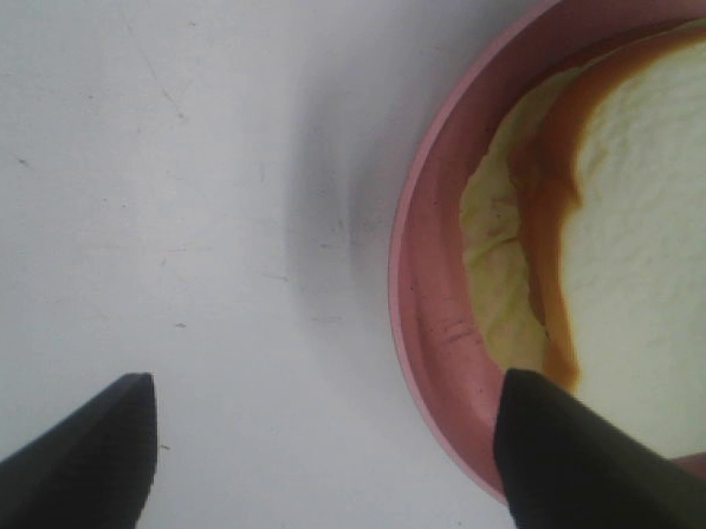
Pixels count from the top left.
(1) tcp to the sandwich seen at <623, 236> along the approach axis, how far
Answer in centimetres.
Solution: 6.1 cm
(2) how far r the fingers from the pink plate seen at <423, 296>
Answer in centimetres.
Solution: 10.7 cm
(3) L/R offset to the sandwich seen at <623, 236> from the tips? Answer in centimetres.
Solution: right 8.7 cm
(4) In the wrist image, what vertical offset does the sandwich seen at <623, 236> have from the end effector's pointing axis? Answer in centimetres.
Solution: up 1.8 cm
